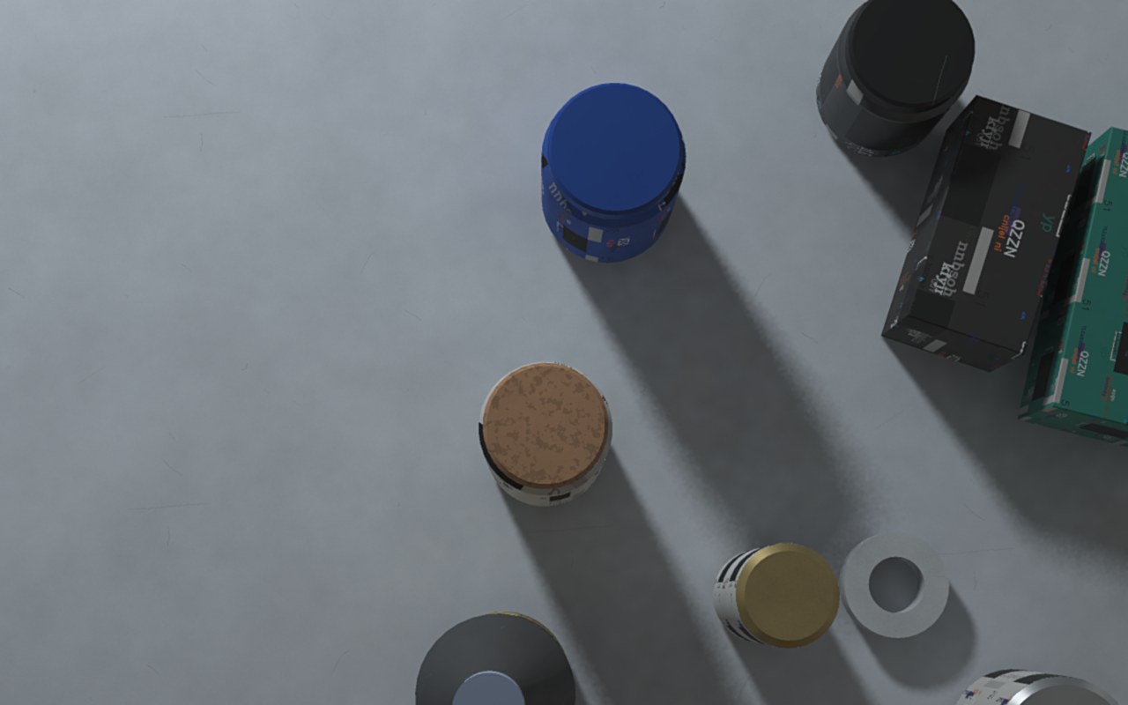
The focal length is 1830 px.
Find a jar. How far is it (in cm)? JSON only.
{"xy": [611, 172], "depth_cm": 96.1}
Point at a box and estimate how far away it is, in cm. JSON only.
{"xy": [986, 234], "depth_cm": 100.9}
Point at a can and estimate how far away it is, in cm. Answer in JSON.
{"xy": [777, 596], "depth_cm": 92.7}
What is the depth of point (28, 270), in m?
1.080
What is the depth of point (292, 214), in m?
1.086
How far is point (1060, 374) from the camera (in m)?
1.004
